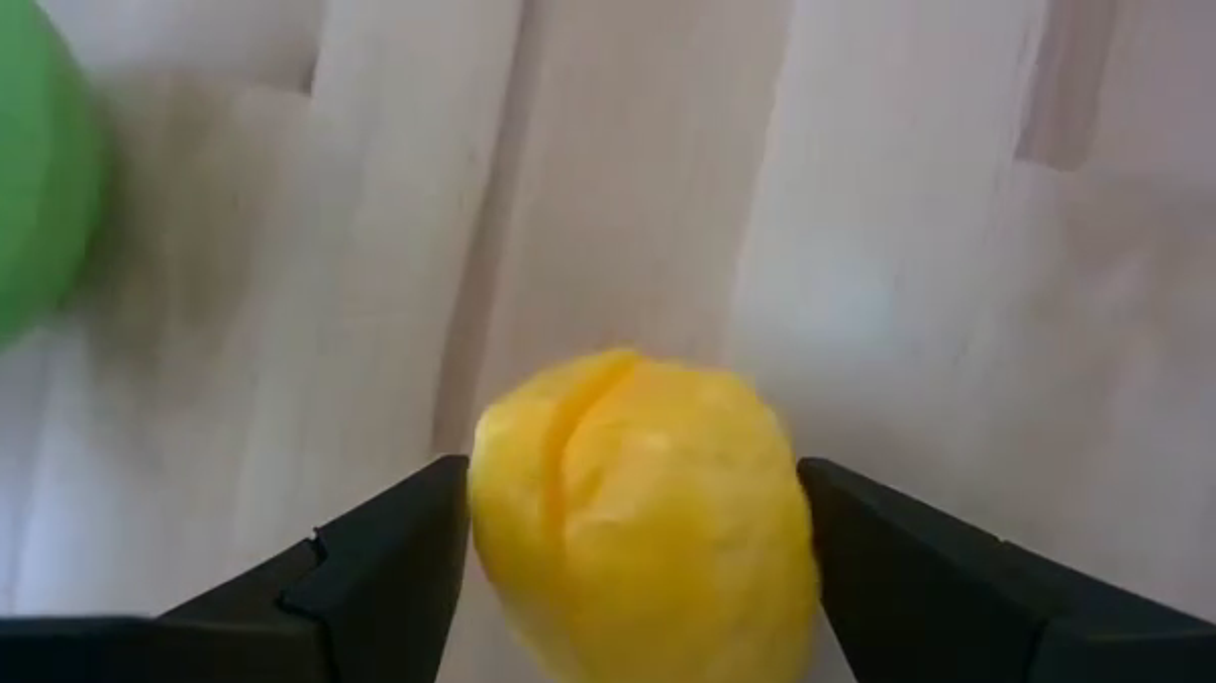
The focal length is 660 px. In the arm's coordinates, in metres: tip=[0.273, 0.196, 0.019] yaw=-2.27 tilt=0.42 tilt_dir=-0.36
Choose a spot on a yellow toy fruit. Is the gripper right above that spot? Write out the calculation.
Yellow toy fruit: at (643, 536)
Spot straight below the gripper: (635, 483)
Error right in the image ~ 0.002 m
Error up in the image ~ -0.004 m
Image right, in the arm's axes = (cos(yaw), sin(yaw)) = (cos(-2.27), sin(-2.27)) = (-0.644, -0.765)
Image up, in the arm's axes = (-sin(yaw), cos(yaw)) = (0.765, -0.644)
Move = error right * image right + error up * image up = 0.002 * (-0.644, -0.765) + (-0.004) * (0.765, -0.644) = (-0.004, 0.001) m
Target = tip + move = (0.273, 0.196) + (-0.004, 0.001) = (0.269, 0.197) m
Distance to move = sqrt((-0.004)**2 + 0.001**2) = 0.004 m
Lined up (within 0.02 m)? 0.004 < 0.02, so yes
